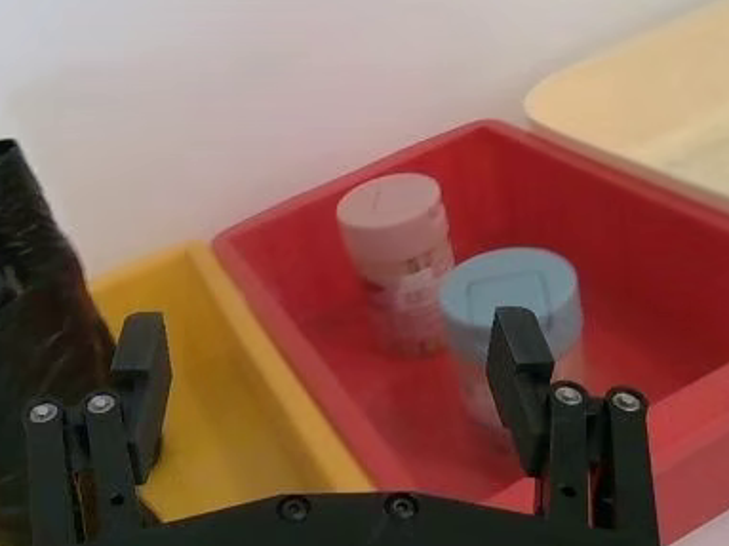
Let me know the depth of point (602, 438). Measure in centimeters. A rough figure will do. Number only. 15
When you look at this photo, can you tell me which of the two, point (111, 451) or point (627, 107), is positioned farther away from the camera that took it? point (627, 107)
Find which of point (103, 175) and point (276, 377) lies farther from the camera. point (103, 175)
Estimate depth: point (520, 360). Measure in centimeters. A rough figure will do. Number only. 16
Let me know whether point (236, 255) is farther from the camera than 100 cm. (yes/no) No.
Can you measure point (627, 107) to point (103, 175), in centimeters? A rough figure will do. Number only. 36
Estimate the true distance between point (111, 451) and point (520, 360). Measure in centimeters. A rough figure will do. Number only. 9
